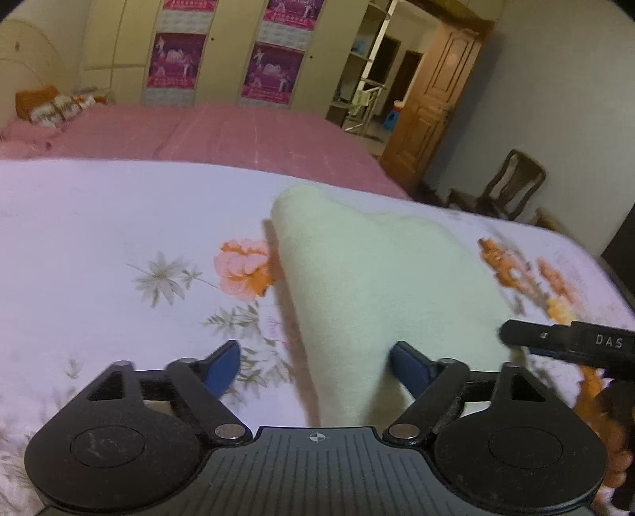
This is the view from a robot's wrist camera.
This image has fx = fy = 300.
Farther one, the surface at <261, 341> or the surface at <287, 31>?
surface at <287, 31>

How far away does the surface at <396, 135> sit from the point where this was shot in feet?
10.2

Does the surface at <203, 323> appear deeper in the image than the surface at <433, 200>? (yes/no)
No.

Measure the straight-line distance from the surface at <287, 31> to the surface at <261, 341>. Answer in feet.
7.6

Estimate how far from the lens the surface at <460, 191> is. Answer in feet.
8.1

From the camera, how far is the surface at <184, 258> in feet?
0.7

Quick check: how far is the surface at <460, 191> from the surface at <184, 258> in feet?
9.1

